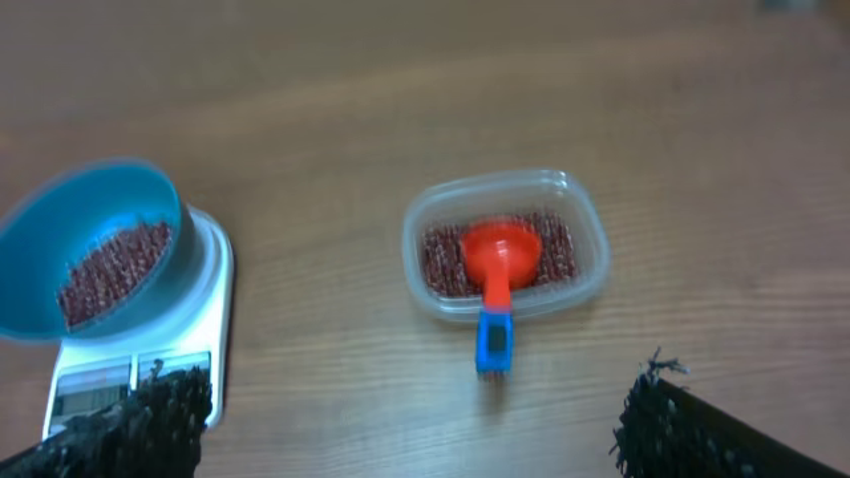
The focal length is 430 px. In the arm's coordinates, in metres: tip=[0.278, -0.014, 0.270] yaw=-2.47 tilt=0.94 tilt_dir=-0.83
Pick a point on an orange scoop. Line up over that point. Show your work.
Orange scoop: pixel (500, 243)
Where the gripper would land: (454, 452)
Error right in the picture ≈ 0.046 m
Error up in the picture ≈ 0.168 m
Picture right, in the arm's axes = (cos(yaw), sin(yaw)) = (cos(-2.47), sin(-2.47)) = (-0.783, -0.622)
Picture up, in the arm's axes = (-sin(yaw), cos(yaw)) = (0.622, -0.783)
Move = error right × picture right + error up × picture up = 0.046 × (-0.783, -0.622) + 0.168 × (0.622, -0.783) = (0.068, -0.160) m
New position = tip + move = (0.278, -0.014) + (0.068, -0.160) = (0.346, -0.174) m
Length of the move = √(0.068² + (-0.160)²) = 0.174 m
Lined up before the move (within 0.02 m)? 0.174 ≥ 0.02, so no
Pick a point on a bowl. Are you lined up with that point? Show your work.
Bowl: pixel (116, 194)
Where the gripper would land: (454, 452)
Error right in the picture ≈ -0.320 m
Error up in the picture ≈ 0.218 m
Picture right, in the arm's axes = (cos(yaw), sin(yaw)) = (cos(-2.47), sin(-2.47)) = (-0.783, -0.622)
Picture up, in the arm's axes = (-sin(yaw), cos(yaw)) = (0.622, -0.783)
Move = error right × picture right + error up × picture up = -0.320 × (-0.783, -0.622) + 0.218 × (0.622, -0.783) = (0.386, 0.028) m
New position = tip + move = (0.278, -0.014) + (0.386, 0.028) = (0.664, 0.014) m
Length of the move = √(0.386² + 0.028²) = 0.387 m
Lined up (within 0.02 m)? 0.387 ≥ 0.02, so no
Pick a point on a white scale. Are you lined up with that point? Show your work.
White scale: pixel (104, 364)
Where the gripper would land: (454, 452)
Error right in the picture ≈ -0.312 m
Error up in the picture ≈ 0.067 m
Picture right, in the arm's axes = (cos(yaw), sin(yaw)) = (cos(-2.47), sin(-2.47)) = (-0.783, -0.622)
Picture up, in the arm's axes = (-sin(yaw), cos(yaw)) = (0.622, -0.783)
Move = error right × picture right + error up × picture up = -0.312 × (-0.783, -0.622) + 0.067 × (0.622, -0.783) = (0.286, 0.142) m
New position = tip + move = (0.278, -0.014) + (0.286, 0.142) = (0.564, 0.128) m
Length of the move = √(0.286² + 0.142²) = 0.319 m
Lined up (within 0.02 m)? 0.319 ≥ 0.02, so no
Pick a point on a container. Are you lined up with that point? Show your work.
Container: pixel (509, 191)
Where the gripper would land: (454, 452)
Error right in the picture ≈ 0.056 m
Error up in the picture ≈ 0.204 m
Picture right, in the arm's axes = (cos(yaw), sin(yaw)) = (cos(-2.47), sin(-2.47)) = (-0.783, -0.622)
Picture up, in the arm's axes = (-sin(yaw), cos(yaw)) = (0.622, -0.783)
Move = error right × picture right + error up × picture up = 0.056 × (-0.783, -0.622) + 0.204 × (0.622, -0.783) = (0.083, -0.195) m
New position = tip + move = (0.278, -0.014) + (0.083, -0.195) = (0.361, -0.209) m
Length of the move = √(0.083² + (-0.195)²) = 0.212 m
Lined up (within 0.02 m)? 0.212 ≥ 0.02, so no
